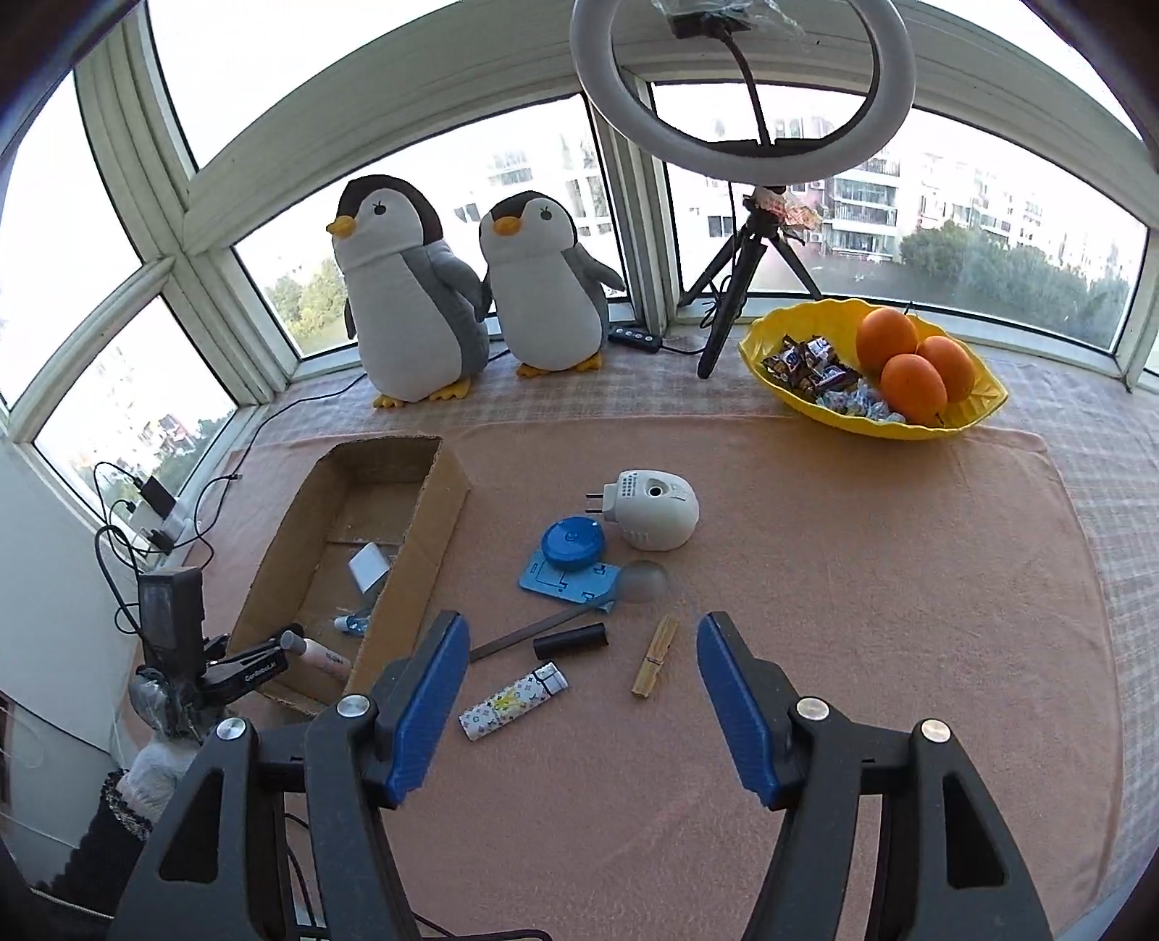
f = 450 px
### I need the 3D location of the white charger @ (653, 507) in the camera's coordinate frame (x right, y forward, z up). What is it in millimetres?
(51, 316, -4)

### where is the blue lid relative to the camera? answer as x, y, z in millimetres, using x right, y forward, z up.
(-7, 346, -32)

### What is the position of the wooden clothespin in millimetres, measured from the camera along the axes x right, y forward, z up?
(45, 279, -112)

